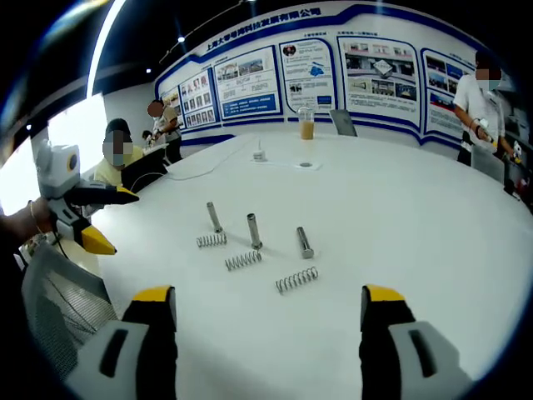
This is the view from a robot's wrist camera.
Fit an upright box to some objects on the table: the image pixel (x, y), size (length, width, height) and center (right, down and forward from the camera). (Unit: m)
1. metal bolt: [307, 252]; [0.052, 0.015, 0.016]; [0.055, 0.063, 0.247] m

